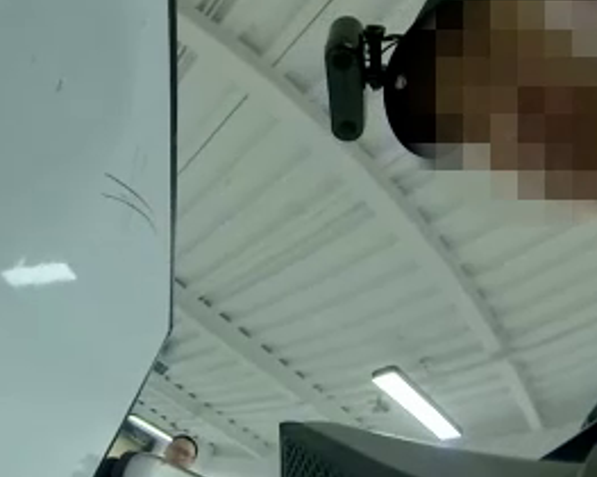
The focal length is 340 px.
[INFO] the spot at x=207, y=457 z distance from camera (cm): 526
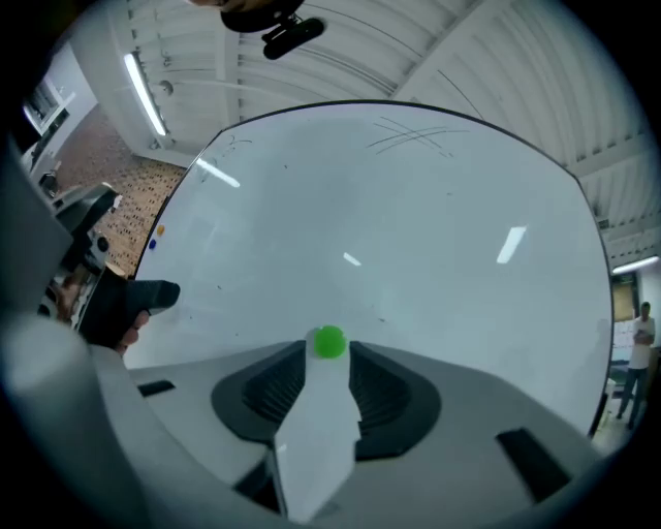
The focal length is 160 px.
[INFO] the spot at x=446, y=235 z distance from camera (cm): 15
